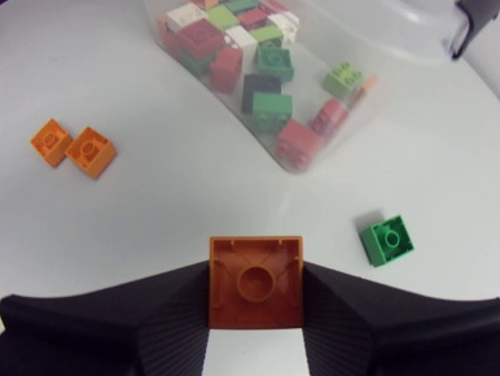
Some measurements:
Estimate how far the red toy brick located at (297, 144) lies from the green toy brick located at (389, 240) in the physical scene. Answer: about 10.7 cm
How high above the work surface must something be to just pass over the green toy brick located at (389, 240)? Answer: about 2.2 cm
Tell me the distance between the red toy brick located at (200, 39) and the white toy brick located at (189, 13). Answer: about 2.4 cm
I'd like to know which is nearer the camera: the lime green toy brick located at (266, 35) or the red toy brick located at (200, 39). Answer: the lime green toy brick
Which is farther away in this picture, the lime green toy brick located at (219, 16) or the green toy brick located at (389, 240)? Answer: the green toy brick
